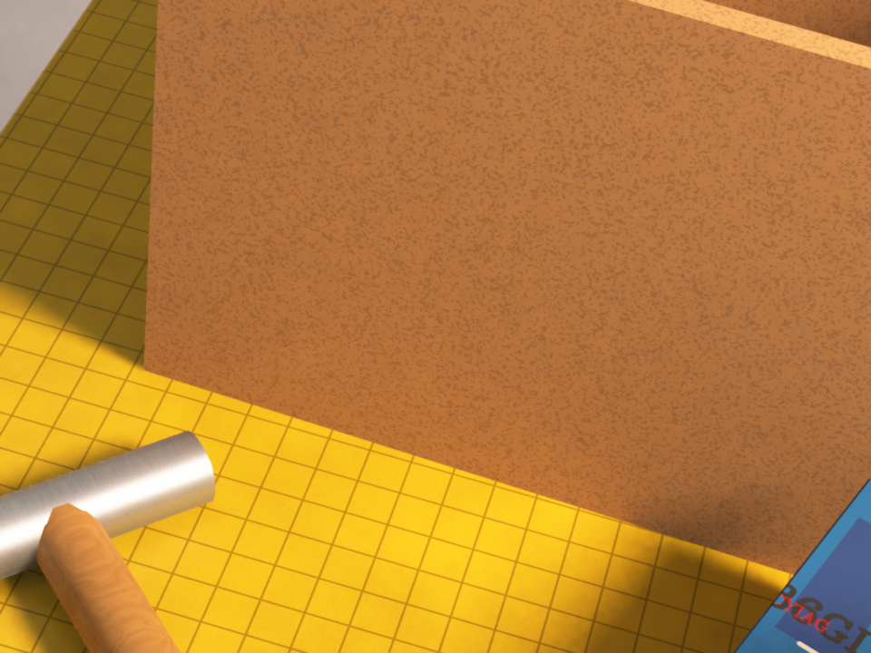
Estimate the distance from the camera to the spot at pixel (x=588, y=304). Use inches.
27.4 in
How far is the spot at pixel (x=171, y=159) from where the picture was taken in inches?
27.9 in
How far is the spot at pixel (x=800, y=471) from me, looking through this camera in inches?
28.3 in
need distance the spot at pixel (x=800, y=471) to the spot at pixel (x=579, y=488)
Use inches.
3.3 in
How far does the camera sit from the spot at pixel (x=388, y=52) in inches?
25.7 in
Depth of the spot at pixel (x=709, y=334) from the viewer in inches?
27.1 in
